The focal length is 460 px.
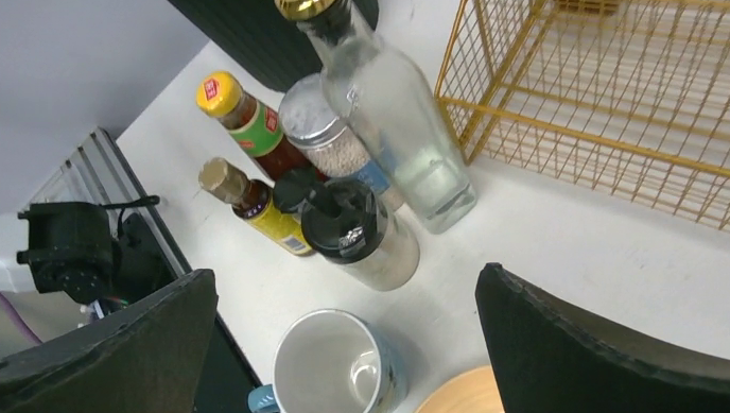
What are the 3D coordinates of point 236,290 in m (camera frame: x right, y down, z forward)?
(-0.137, 0.089, 0.480)

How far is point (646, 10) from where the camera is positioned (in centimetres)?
41.7

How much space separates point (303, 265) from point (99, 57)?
45.8 cm

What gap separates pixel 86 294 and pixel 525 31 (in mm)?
505

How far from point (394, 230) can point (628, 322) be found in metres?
0.18

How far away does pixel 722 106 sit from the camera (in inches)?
14.26

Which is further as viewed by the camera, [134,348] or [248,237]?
[248,237]

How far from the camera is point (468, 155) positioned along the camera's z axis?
1.433ft

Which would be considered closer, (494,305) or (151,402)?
(151,402)

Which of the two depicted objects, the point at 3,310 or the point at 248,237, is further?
the point at 3,310

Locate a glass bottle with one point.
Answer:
[393, 120]

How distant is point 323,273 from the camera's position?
1.468ft

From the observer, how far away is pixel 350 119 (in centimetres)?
26.3

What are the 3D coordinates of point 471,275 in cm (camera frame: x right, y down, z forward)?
(9.0, 5.9, 39.1)

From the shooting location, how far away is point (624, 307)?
339mm

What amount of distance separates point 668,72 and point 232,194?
36.9 cm

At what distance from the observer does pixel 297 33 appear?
18.50 inches

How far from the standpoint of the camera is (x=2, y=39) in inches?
22.36
